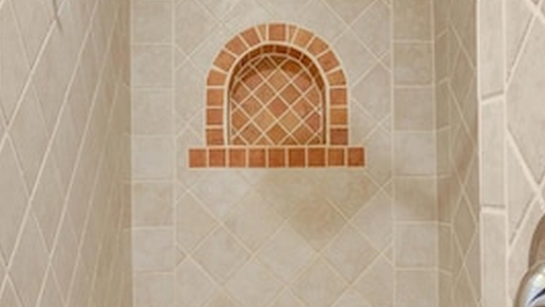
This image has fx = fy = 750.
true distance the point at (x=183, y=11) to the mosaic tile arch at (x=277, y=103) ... 0.4 m
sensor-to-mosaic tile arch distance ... 2.4 m
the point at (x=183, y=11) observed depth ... 2.3 m
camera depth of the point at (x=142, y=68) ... 2.3 m
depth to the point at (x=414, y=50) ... 2.3 m
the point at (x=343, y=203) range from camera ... 2.3 m
